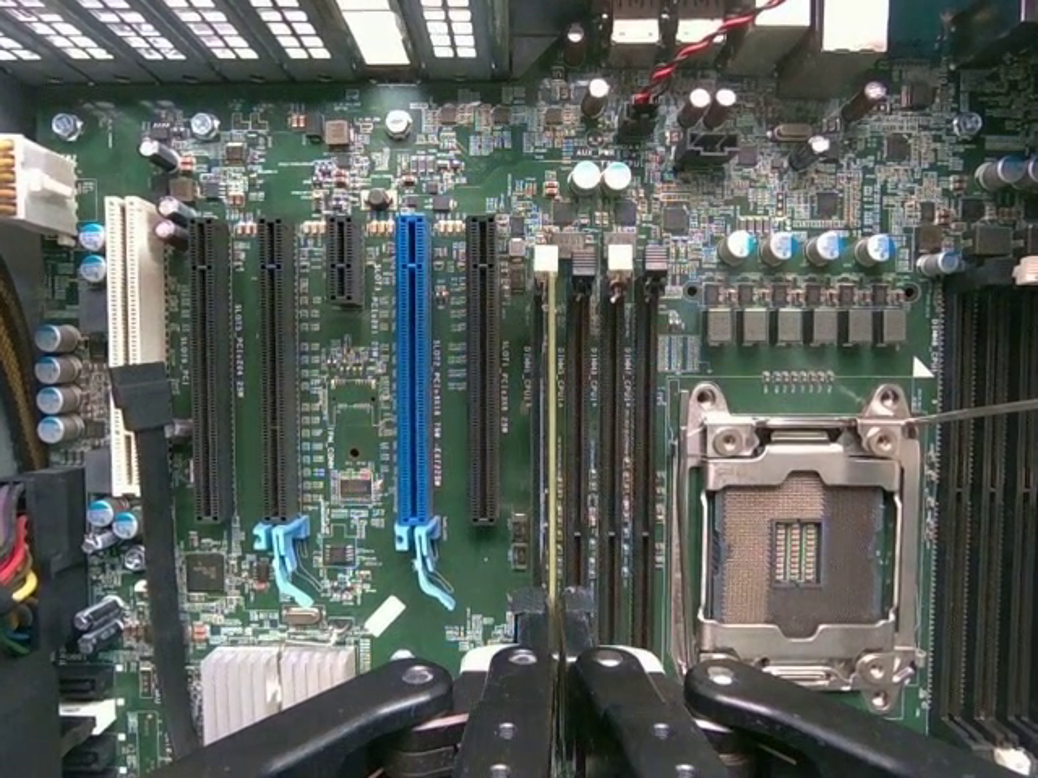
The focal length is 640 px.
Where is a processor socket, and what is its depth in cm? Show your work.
Location: (803, 553)
Edges: (684, 546), (919, 548)
Size in pixels = √((919 - 684)² + (548 - 546)²) = 235 px
Physical size ≈ 7.3 cm
Depth = focal length × physical size / size in pixels = 640 × 7.3 / 235 = 19.9 cm
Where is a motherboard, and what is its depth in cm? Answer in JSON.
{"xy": [359, 407], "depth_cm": 19.5}
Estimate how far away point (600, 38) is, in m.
0.184
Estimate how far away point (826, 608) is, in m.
0.194
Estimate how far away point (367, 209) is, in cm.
19.3
